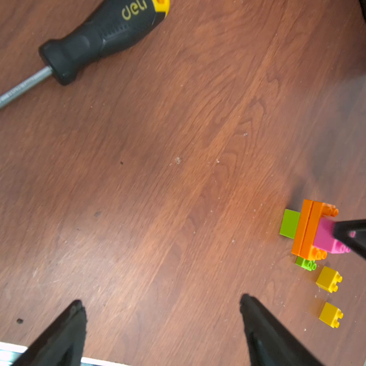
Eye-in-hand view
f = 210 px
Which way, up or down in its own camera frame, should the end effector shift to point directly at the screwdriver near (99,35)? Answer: Up.
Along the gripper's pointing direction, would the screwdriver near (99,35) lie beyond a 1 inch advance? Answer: Yes.
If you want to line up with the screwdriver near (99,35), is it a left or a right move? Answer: Left.
